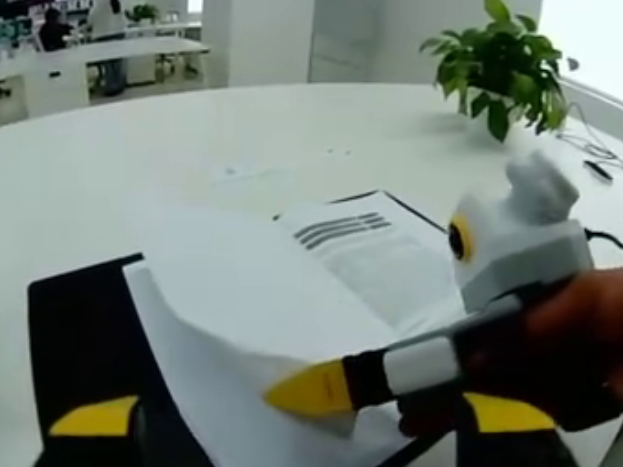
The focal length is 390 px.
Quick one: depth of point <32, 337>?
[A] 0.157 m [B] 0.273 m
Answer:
[B] 0.273 m
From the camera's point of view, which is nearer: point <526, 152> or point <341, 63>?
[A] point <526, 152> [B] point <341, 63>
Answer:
[A] point <526, 152>
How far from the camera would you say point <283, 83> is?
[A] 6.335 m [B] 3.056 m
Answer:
[B] 3.056 m
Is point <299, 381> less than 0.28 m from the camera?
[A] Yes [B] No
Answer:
[A] Yes
